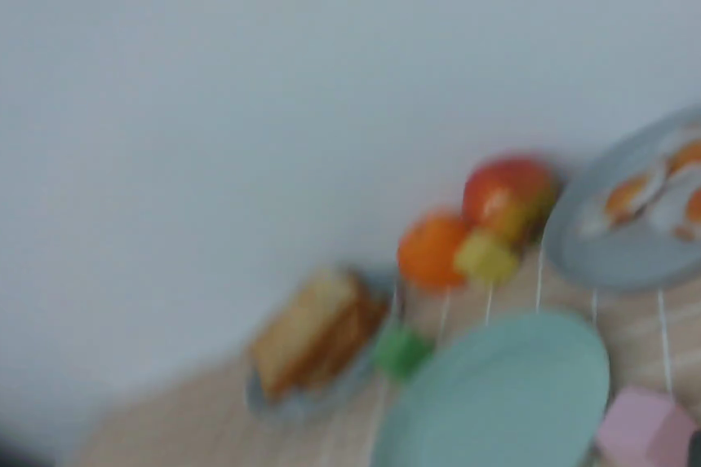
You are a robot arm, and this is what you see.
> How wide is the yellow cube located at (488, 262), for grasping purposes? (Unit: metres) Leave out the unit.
0.049
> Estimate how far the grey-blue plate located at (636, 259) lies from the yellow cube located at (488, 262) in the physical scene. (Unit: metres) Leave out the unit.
0.128
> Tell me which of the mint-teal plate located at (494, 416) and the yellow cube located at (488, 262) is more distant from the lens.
yellow cube
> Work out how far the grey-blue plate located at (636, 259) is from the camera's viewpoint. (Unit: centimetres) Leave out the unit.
52.5
